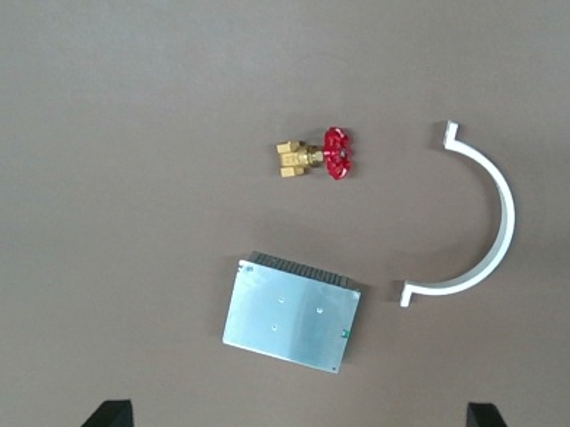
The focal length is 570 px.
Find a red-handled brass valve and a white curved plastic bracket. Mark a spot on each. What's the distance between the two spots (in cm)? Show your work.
Red-handled brass valve: pixel (295, 156), depth ≈ 56.9 cm
White curved plastic bracket: pixel (480, 272), depth ≈ 58.2 cm
Offset across the image ≈ 22.4 cm
Depth offset = 58.2 − 56.9 = 1.3 cm
Distance = √(offset across the image² + depth offset²) = √(22.4² + 1.3²) = 22.4 cm
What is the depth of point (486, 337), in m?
0.63
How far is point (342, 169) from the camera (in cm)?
55.8
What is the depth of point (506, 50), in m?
0.55
